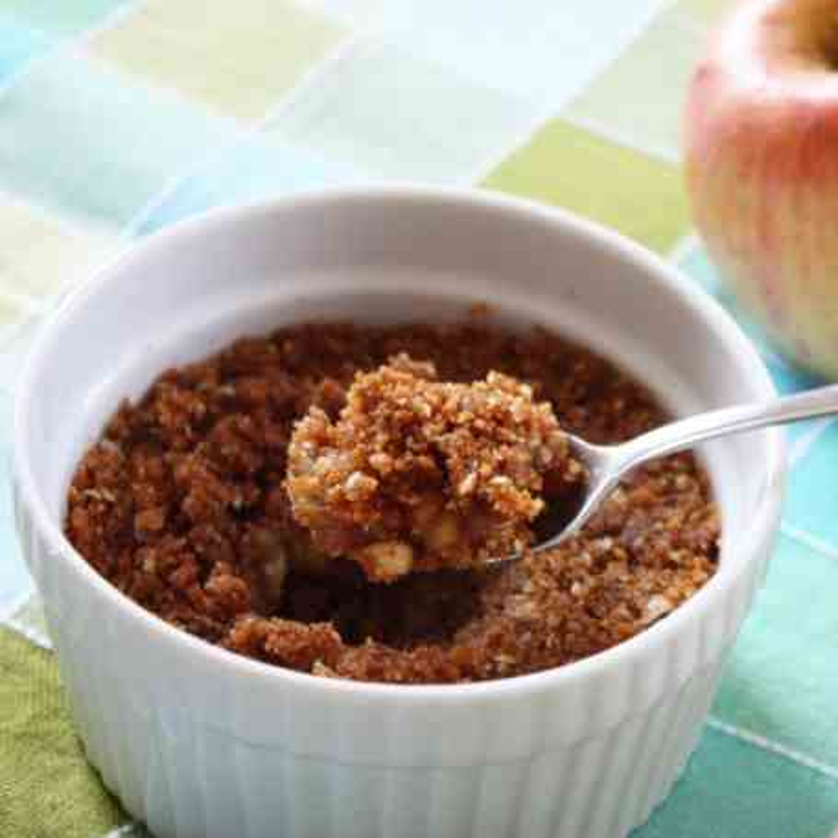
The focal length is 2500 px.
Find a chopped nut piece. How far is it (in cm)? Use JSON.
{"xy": [384, 560], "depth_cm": 30.0}
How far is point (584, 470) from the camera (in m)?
0.311
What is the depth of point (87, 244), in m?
0.382
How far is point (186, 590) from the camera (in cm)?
29.8
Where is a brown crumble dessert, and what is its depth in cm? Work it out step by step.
Pixel: (321, 608)
Edges: (72, 492), (713, 542)
Size in the image = sqrt((713 - 72)^2 + (542 - 492)^2) = 643 px
Physical size: about 8.0 cm
Depth = focal length * physical size / size in the image = 2500 * 8.0 / 643 = 31.1 cm
